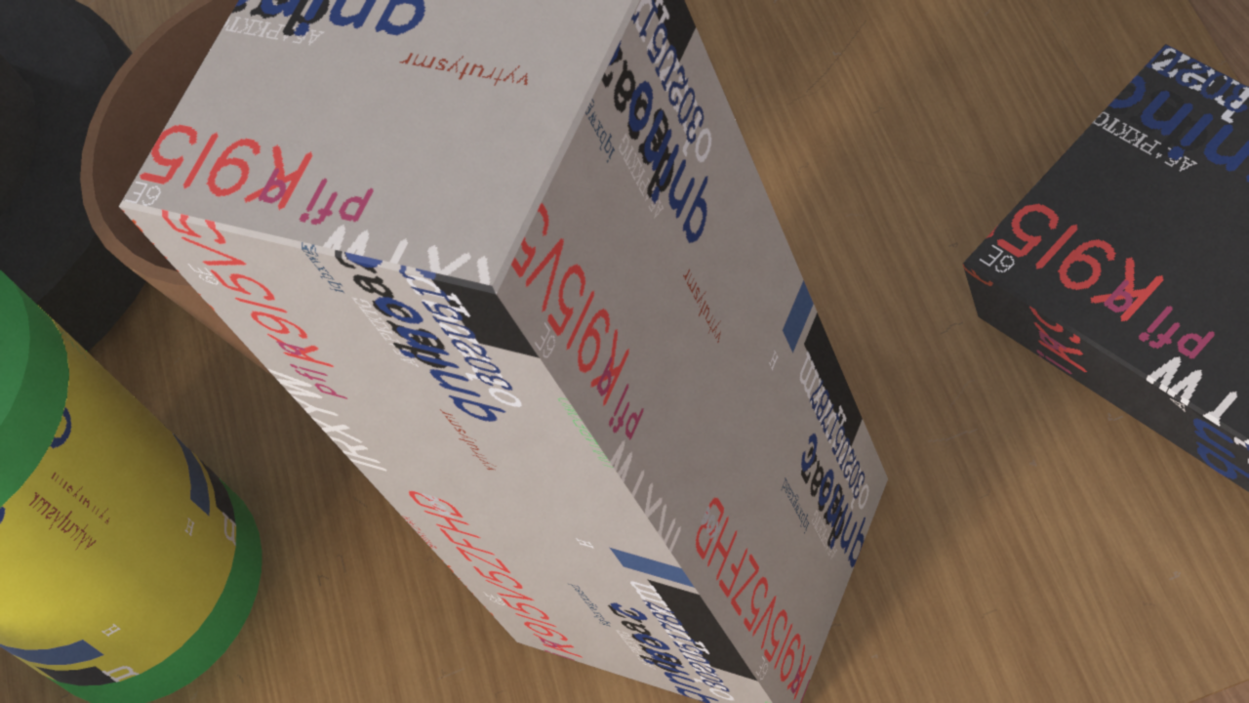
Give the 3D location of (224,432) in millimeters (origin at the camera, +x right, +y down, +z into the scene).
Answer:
(-108, 22, 541)

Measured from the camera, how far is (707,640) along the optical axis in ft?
1.352

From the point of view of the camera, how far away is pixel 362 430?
0.380 m

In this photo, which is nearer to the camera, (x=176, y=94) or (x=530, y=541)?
(x=530, y=541)

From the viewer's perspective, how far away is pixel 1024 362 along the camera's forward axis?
480 mm

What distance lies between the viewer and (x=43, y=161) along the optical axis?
563 millimetres

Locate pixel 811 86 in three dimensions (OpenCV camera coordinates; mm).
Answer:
(50, -71, 540)

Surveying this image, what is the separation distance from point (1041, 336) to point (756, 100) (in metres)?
0.117

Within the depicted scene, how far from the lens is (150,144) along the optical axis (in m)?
0.467

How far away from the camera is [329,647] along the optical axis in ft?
1.633

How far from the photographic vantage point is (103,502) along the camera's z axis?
0.451 meters

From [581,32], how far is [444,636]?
217 mm

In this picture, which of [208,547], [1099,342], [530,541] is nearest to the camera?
[530,541]

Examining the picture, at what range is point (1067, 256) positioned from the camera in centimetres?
46.0

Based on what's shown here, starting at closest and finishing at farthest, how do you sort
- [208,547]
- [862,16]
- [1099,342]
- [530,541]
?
1. [530,541]
2. [1099,342]
3. [208,547]
4. [862,16]

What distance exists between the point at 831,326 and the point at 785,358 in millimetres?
103

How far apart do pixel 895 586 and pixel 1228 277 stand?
0.102 m

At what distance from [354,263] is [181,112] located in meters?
0.048

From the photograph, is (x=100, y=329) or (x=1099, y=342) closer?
(x=1099, y=342)

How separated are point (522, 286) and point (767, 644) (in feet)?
0.498

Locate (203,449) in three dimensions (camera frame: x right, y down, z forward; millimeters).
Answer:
(-114, 26, 540)

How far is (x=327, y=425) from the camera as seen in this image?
1.267ft

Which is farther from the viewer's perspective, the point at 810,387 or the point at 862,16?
the point at 862,16
